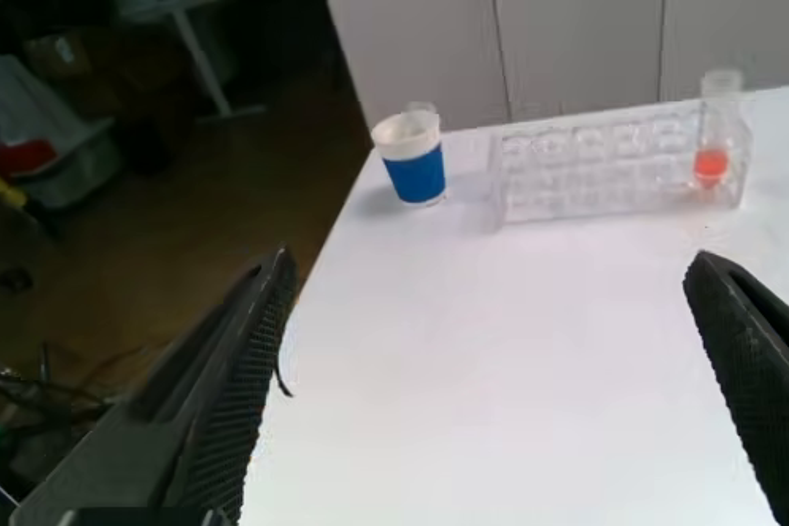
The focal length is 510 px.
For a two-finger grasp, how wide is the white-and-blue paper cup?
approximately 6 centimetres
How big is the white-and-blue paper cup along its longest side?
approximately 11 centimetres
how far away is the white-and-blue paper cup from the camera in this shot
approximately 58 centimetres
